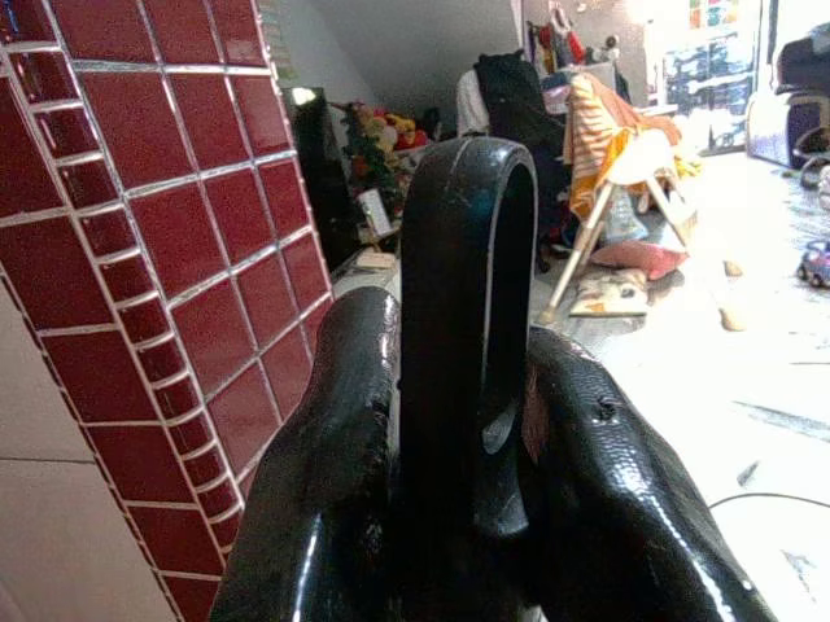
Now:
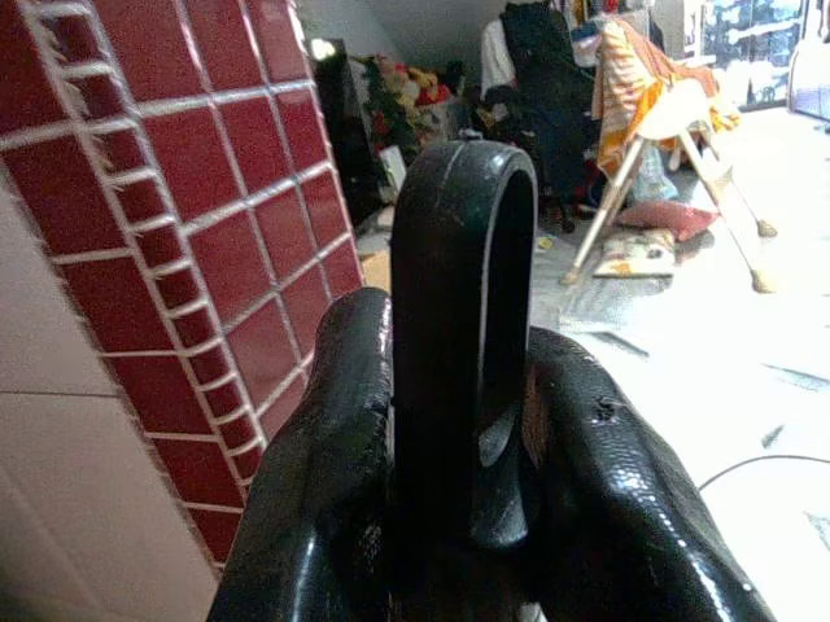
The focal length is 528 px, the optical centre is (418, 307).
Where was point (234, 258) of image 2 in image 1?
[216, 327]
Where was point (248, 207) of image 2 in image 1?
[231, 277]
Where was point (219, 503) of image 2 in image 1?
[198, 571]
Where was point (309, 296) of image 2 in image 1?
[290, 358]
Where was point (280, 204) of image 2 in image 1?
[262, 270]
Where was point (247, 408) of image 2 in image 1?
[228, 475]
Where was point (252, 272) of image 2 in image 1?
[234, 339]
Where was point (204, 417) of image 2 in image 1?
[184, 486]
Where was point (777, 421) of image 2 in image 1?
[751, 458]
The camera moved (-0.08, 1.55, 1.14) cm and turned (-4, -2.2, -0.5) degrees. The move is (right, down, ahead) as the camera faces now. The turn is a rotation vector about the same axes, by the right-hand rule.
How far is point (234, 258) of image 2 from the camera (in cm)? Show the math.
Same point in image 1: (216, 327)
Lens distortion: small
With the camera's turn undone = (216, 327) rotated by (4, 2.2, 0.5) degrees = (239, 288)
Shift in y = 288 - 258 = 30 px
Pixels from centre = 288 - 307 = -19 px
Depth = (focal length * move down - pixels from centre * move ahead) / shift = (528 * 1.55 - (-19) * 1.14) / 30 = (818.4 - (-21.66)) / 30 = 840.06 / 30 = 28.0 cm
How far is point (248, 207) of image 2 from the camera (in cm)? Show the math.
Same point in image 1: (231, 277)
Lens distortion: small
With the camera's turn undone = (231, 277) rotated by (4, 2.2, 0.5) degrees = (253, 239)
Shift in y = 239 - 207 = 32 px
Pixels from centre = 239 - 307 = -68 px
Depth = (focal length * move down - pixels from centre * move ahead) / shift = (528 * 1.55 - (-68) * 1.14) / 32 = (818.4 - (-77.52)) / 32 = 895.92 / 32 = 28.0 cm
